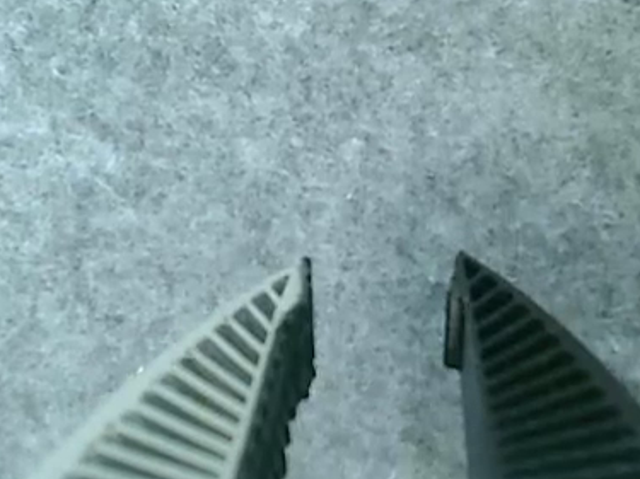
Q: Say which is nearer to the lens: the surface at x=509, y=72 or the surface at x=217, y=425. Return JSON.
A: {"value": "surface at x=217, y=425"}
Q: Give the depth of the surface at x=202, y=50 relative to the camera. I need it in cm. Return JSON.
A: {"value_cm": 15.0}
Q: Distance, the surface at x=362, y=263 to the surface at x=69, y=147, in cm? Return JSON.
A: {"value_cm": 6.1}
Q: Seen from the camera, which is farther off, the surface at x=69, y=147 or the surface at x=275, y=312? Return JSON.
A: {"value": "surface at x=69, y=147"}
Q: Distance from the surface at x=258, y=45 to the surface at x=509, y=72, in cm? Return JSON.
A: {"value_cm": 4.9}
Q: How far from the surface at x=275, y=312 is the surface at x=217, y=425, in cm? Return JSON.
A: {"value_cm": 2.4}
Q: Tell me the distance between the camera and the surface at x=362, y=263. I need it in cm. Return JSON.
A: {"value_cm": 15.0}
